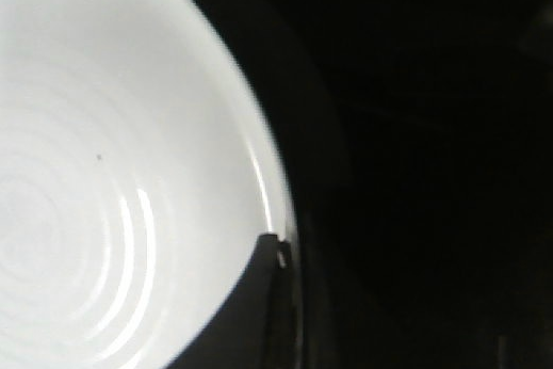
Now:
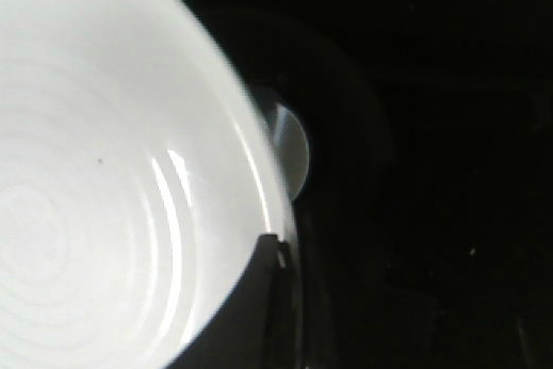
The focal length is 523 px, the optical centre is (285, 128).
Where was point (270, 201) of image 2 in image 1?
moved
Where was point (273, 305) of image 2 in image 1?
on the gripper
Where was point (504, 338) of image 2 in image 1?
out of view
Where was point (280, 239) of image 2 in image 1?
on the gripper
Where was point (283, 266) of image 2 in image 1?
on the gripper
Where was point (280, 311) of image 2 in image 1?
on the gripper
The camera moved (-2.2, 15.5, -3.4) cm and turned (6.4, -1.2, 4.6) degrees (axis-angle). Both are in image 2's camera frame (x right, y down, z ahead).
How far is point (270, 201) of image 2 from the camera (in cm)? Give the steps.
Match in image 1: it moved, so can't triangulate
Depth by eye ≈ 12.4 cm
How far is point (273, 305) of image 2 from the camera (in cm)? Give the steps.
Match in image 1: it moves with the camera, so can't triangulate
Depth by eye ≈ 8.3 cm
